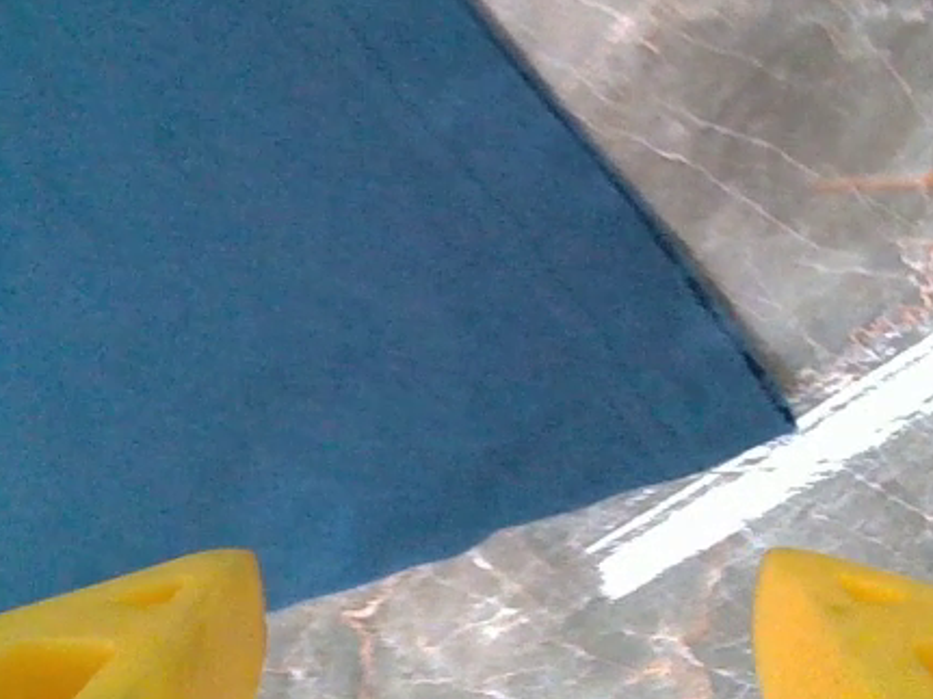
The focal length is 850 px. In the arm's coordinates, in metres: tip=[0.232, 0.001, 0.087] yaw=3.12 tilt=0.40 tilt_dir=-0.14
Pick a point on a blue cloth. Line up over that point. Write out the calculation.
Blue cloth: at (208, 243)
Where the gripper would land: (658, 319)
Error right in the picture: about -0.099 m
Error up in the picture: about 0.002 m
Picture right, in the arm's axes = (cos(yaw), sin(yaw)) = (cos(3.12), sin(3.12)) = (-1.000, 0.022)
Picture up, in the arm's axes = (-sin(yaw), cos(yaw)) = (-0.022, -1.000)
Move = error right * picture right + error up * picture up = -0.099 * (-1.000, 0.022) + 0.002 * (-0.022, -1.000) = (0.099, -0.004) m
Goal = tip + move = (0.232, 0.001) + (0.099, -0.004) = (0.331, -0.003) m
Distance to move = sqrt(0.099^2 + (-0.004)^2) = 0.099 m
Already lined up (within 0.02 m)? 0.099 >= 0.02, so no
